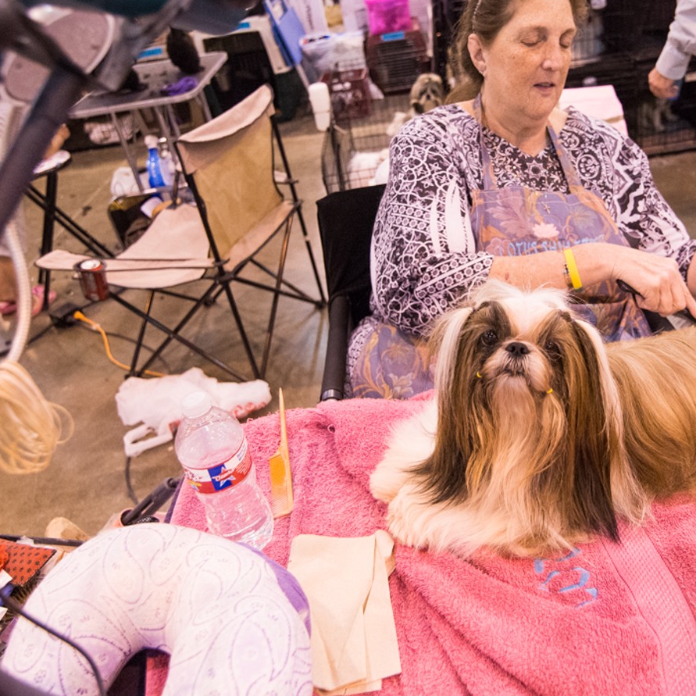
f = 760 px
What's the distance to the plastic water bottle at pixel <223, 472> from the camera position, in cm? It's roughly 82.4cm from the lens.
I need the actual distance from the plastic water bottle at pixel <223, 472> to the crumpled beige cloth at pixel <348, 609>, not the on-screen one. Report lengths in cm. Close to 19.6cm.
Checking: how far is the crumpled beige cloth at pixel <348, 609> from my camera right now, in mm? Estimated at 726mm.
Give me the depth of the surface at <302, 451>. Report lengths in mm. Close to 944mm.
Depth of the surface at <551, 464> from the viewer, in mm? 769mm from the camera.
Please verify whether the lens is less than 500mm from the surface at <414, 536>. No
